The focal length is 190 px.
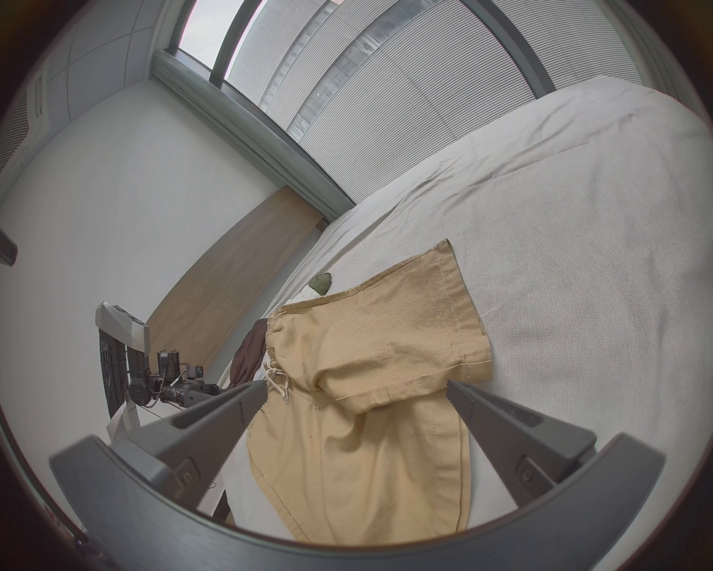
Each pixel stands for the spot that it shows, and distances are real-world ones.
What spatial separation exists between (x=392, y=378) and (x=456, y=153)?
0.785m

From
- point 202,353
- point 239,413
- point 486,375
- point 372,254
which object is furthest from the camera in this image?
point 202,353

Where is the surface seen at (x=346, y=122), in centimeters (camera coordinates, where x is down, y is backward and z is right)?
(-100.8, -96.7, -5.7)

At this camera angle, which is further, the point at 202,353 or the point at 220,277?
the point at 220,277

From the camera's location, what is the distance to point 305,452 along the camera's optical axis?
0.664ft

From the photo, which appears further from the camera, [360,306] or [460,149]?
[460,149]

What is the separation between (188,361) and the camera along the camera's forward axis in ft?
2.366

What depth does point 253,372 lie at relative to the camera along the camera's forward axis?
18.48 inches

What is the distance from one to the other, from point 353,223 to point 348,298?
1.930 ft

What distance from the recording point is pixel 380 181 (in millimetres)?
1185

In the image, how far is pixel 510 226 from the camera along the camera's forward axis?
8.38 inches

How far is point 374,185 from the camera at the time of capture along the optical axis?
122.3cm

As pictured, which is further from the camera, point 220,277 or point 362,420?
point 220,277

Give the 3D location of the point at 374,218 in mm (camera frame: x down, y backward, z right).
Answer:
(-260, -713, 73)

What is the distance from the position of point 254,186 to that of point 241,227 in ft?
1.373

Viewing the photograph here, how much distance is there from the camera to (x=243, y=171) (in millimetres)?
1204

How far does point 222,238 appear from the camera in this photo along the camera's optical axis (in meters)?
0.977

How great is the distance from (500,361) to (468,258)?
0.152 meters

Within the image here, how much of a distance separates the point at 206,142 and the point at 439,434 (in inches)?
75.60

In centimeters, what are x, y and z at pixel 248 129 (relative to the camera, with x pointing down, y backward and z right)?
(-106.9, -98.5, -73.1)

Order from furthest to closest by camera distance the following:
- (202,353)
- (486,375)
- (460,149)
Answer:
(202,353), (460,149), (486,375)

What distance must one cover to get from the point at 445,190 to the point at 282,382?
57.9cm

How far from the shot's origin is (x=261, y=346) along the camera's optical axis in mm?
525
